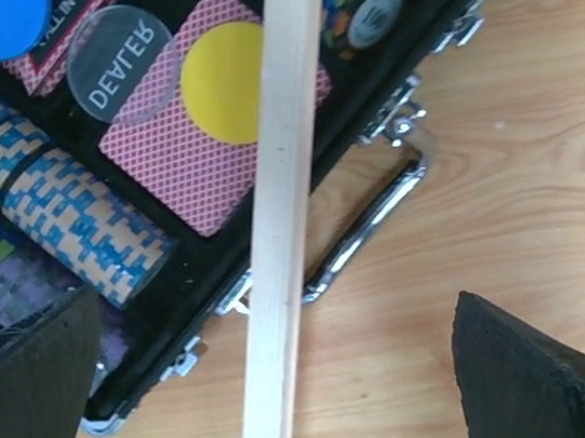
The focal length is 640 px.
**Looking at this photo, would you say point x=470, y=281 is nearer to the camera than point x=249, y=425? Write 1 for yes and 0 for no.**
0

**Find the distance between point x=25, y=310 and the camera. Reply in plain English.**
I'd say 275 mm.

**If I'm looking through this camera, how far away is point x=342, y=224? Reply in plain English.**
About 299 mm.

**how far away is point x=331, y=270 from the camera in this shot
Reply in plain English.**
Depth: 294 mm.

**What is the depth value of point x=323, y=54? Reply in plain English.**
Estimated at 260 mm.

